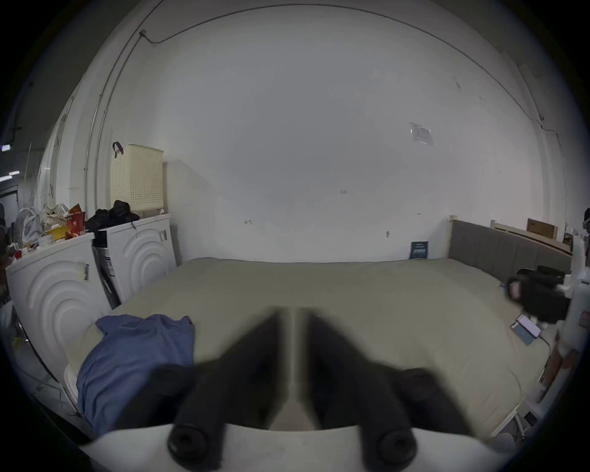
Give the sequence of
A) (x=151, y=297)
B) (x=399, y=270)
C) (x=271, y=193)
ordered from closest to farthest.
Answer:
(x=151, y=297) < (x=399, y=270) < (x=271, y=193)

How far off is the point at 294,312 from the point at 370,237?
2.615ft

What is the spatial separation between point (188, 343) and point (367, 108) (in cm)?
157.2

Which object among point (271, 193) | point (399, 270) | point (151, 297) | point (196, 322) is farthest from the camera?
point (271, 193)

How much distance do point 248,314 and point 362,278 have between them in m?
0.592

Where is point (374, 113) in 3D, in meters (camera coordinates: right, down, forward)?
(0.552, -0.872, 0.945)

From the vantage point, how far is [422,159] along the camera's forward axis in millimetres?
996

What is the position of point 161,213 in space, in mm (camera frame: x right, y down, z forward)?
(-1003, -179, 1049)

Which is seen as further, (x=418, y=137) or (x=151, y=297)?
(x=418, y=137)

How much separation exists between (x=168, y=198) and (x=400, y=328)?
1632 mm

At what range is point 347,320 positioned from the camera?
53.4cm

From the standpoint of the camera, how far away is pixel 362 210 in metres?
1.100

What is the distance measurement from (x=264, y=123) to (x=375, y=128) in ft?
2.505

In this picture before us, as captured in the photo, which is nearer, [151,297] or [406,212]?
[151,297]

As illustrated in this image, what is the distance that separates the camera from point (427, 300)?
582 mm

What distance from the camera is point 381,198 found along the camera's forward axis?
1.077 metres

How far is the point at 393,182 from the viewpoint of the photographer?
1.049 meters

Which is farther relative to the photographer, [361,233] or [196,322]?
[361,233]

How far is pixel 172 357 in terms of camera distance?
1.080ft

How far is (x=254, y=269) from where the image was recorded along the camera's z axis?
1.003 metres

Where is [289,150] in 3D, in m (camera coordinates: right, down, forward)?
(-0.041, -0.558, 1.034)

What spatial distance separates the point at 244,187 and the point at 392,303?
1.069 m

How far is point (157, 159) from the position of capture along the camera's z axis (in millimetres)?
931
